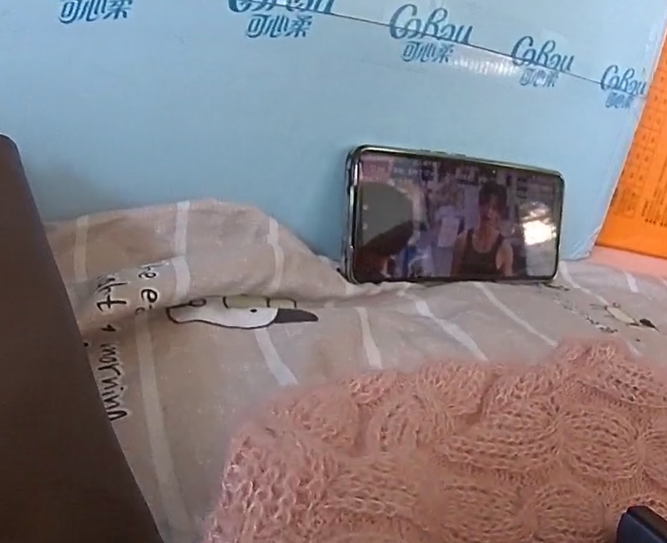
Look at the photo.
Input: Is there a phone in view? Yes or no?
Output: yes
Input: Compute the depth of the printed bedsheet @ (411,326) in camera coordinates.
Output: 27.7 centimeters
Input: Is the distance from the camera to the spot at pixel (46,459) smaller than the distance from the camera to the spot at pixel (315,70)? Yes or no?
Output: yes
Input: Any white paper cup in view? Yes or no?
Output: no
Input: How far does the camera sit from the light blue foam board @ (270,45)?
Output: 28.5 centimeters
